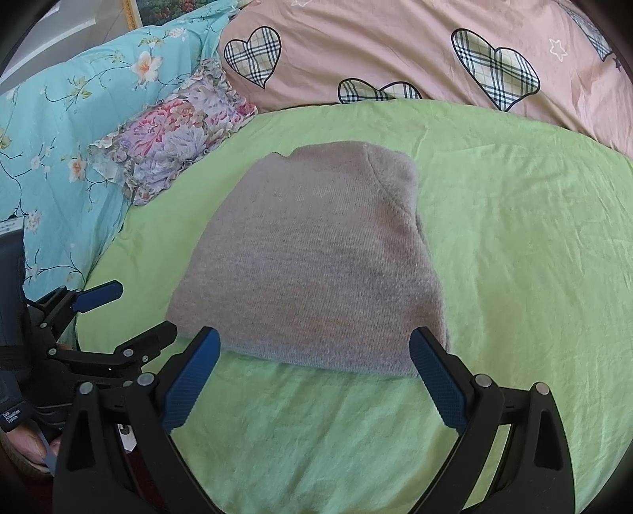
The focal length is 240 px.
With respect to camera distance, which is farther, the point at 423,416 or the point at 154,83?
the point at 154,83

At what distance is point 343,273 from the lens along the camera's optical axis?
18.0cm

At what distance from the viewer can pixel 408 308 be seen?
0.16m

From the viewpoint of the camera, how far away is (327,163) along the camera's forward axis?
0.30 metres

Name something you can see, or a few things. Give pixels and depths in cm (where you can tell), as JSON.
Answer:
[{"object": "floral pillow", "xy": [178, 135], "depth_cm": 49.7}, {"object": "green sheet", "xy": [522, 237]}, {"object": "grey knitted garment", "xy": [317, 261], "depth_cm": 18.8}, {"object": "turquoise flowered cover", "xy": [59, 138]}]

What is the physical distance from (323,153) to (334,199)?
131 millimetres

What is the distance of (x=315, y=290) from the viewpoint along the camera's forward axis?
0.18 metres

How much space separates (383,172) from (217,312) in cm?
21.2

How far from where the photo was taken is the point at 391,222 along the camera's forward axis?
7.76 inches

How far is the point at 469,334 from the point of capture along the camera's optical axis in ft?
0.55

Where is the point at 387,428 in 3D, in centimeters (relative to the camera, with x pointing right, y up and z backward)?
(5.2, -11.8, -13.5)

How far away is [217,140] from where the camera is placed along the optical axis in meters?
0.59

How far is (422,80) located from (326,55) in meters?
0.23

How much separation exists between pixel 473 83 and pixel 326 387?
60.6 centimetres

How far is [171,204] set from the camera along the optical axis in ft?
1.45

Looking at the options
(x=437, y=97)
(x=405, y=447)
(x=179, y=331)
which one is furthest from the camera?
(x=437, y=97)

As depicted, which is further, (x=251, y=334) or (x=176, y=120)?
(x=176, y=120)

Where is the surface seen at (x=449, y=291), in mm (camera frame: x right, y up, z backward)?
(126, -29, -199)
